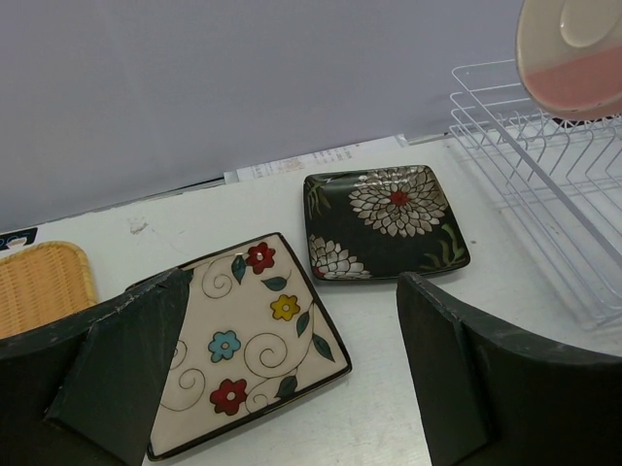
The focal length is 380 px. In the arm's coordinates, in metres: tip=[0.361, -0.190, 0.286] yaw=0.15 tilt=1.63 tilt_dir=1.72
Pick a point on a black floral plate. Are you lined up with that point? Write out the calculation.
Black floral plate: at (379, 222)
Spot straight below the gripper: (310, 456)
Gap right in the picture ≈ 0.096 m
Gap up in the picture ≈ 0.282 m
Picture right, in the arm's axes = (cos(yaw), sin(yaw)) = (cos(0.15), sin(0.15)) = (0.989, 0.149)
Picture up, in the arm's axes = (-sin(yaw), cos(yaw)) = (-0.149, 0.989)
Move = gap right × picture right + gap up × picture up = 0.096 × (0.989, 0.149) + 0.282 × (-0.149, 0.989) = (0.053, 0.293) m
Target = tip + move = (0.361, -0.190) + (0.053, 0.293) = (0.414, 0.103) m
Length of the move = √(0.053² + 0.293²) = 0.298 m
Lined up (within 0.02 m)? 0.298 ≥ 0.02, so no
